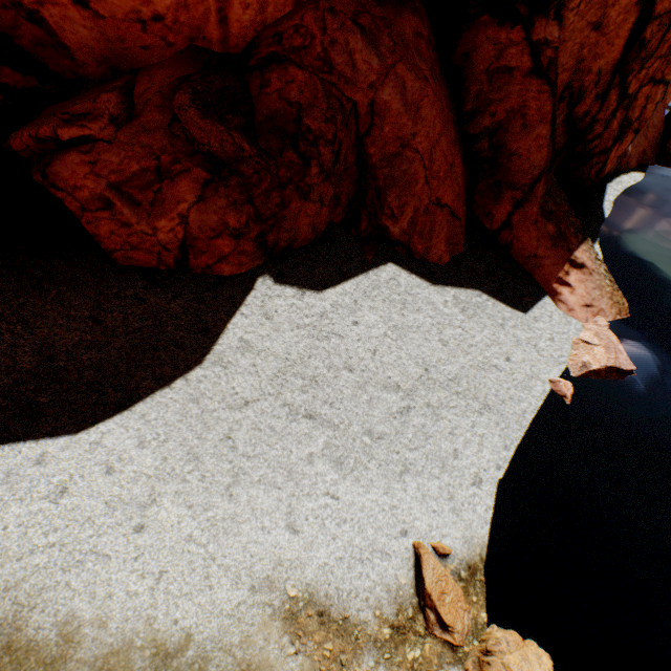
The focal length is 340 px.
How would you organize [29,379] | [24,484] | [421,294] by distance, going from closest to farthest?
[24,484] → [29,379] → [421,294]

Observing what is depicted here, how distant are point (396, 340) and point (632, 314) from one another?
10.9m

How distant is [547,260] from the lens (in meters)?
12.3

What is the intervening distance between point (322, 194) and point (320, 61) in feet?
11.5

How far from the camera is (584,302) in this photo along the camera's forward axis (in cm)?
1245

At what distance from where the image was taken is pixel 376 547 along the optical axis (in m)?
6.55

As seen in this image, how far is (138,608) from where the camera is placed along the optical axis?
516 centimetres

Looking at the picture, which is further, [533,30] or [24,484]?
[533,30]

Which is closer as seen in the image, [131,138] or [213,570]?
[213,570]

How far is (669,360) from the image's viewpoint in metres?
11.8

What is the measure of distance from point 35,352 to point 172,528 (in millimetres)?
4659

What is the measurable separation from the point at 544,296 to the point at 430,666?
440 inches

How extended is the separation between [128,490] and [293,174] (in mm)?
7618

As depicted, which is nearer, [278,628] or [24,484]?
[278,628]

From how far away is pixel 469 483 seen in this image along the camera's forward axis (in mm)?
7980

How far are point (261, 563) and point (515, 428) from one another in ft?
23.6

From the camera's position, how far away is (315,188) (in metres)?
8.74

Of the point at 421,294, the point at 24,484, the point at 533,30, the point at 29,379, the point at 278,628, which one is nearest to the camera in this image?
the point at 278,628

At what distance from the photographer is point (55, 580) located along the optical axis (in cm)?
516

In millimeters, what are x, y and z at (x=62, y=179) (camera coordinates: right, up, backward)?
(-6309, 3596, -7750)

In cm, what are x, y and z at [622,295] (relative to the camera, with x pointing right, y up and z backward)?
(1181, 166, -1382)

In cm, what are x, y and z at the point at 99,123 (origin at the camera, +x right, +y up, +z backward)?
(-524, 471, -744)

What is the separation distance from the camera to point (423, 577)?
20.9 feet
